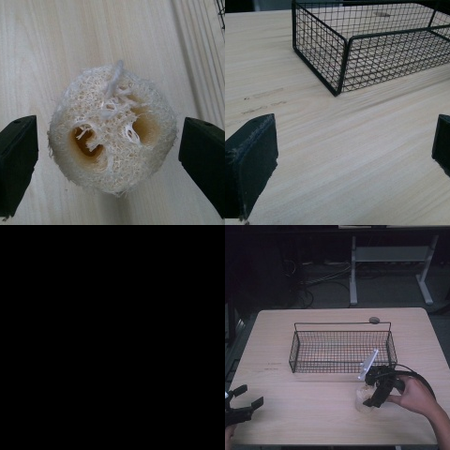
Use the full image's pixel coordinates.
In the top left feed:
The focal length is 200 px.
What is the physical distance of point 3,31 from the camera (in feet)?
0.584

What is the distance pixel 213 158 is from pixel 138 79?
44 millimetres

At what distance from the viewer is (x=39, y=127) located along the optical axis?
0.571 ft

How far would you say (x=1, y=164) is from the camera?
0.197 ft

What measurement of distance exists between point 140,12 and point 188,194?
0.163 meters

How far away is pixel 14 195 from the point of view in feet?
0.225

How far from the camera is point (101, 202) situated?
0.172 metres

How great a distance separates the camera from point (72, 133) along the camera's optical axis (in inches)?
3.84

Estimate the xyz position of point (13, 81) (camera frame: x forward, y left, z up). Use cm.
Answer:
(17.5, 8.9, 2.8)

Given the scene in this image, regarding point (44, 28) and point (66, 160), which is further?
point (44, 28)

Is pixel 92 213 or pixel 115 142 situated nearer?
pixel 115 142

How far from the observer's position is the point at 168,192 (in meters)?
0.176

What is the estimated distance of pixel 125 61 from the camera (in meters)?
0.183

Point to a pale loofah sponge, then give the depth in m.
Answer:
[110,130], 0.099 m

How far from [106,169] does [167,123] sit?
3.6 cm

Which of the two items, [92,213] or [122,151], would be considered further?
[92,213]

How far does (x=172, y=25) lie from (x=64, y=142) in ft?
0.492

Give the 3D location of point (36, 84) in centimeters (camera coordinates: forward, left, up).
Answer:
(17.6, 6.8, 2.5)
